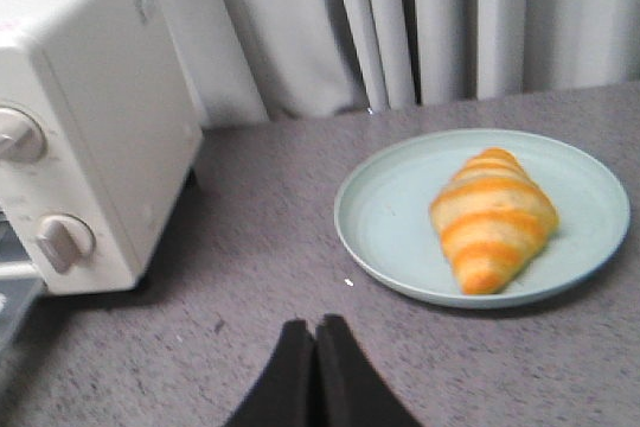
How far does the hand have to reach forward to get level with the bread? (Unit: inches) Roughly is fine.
10 in
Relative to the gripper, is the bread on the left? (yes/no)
no
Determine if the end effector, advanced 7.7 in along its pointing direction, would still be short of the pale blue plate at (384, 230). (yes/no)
yes
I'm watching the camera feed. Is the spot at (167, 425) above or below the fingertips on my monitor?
below
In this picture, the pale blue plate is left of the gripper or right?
right
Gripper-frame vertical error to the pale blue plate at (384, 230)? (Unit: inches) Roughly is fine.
4 in down
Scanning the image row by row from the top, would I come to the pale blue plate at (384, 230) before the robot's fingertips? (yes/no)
yes
